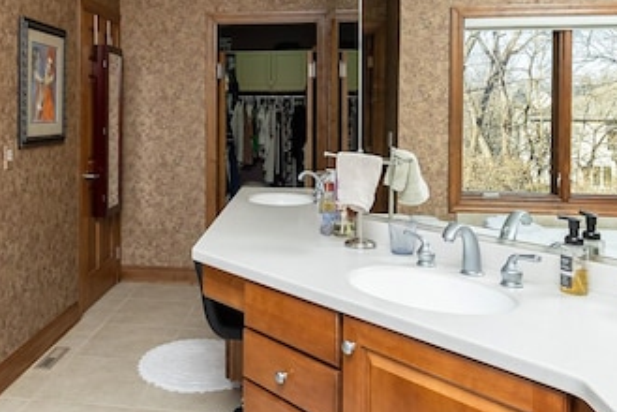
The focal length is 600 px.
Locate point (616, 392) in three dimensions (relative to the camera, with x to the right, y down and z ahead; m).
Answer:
(0.48, 0.29, 1.08)

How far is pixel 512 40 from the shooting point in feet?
5.98

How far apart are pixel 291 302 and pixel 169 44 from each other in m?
3.43

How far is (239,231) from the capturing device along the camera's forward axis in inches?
93.8

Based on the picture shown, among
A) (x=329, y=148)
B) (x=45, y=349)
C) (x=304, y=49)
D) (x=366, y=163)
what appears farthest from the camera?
(x=304, y=49)

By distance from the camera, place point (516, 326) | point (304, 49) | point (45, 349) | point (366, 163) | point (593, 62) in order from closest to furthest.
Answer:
point (516, 326) → point (593, 62) → point (366, 163) → point (45, 349) → point (304, 49)

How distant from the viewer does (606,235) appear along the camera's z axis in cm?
172

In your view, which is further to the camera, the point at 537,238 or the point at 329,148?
the point at 329,148

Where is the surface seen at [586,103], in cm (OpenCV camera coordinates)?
(75, -29, 174)

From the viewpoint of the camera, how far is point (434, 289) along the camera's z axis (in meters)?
1.83

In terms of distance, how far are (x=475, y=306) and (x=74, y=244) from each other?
9.34ft

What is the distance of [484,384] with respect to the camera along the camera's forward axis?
1252 millimetres

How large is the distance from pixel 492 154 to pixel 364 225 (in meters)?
0.57

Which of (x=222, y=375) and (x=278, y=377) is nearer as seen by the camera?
(x=278, y=377)

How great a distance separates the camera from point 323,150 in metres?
4.47

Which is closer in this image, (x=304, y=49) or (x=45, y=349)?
(x=45, y=349)

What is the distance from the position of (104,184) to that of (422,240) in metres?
2.85

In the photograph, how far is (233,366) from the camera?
9.70 feet

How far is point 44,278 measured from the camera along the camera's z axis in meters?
3.31

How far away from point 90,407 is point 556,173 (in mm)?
2173

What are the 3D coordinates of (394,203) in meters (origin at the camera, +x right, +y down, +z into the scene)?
(0.29, -0.02, 2.14)

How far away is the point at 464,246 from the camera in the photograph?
6.03ft

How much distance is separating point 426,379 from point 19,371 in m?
2.43
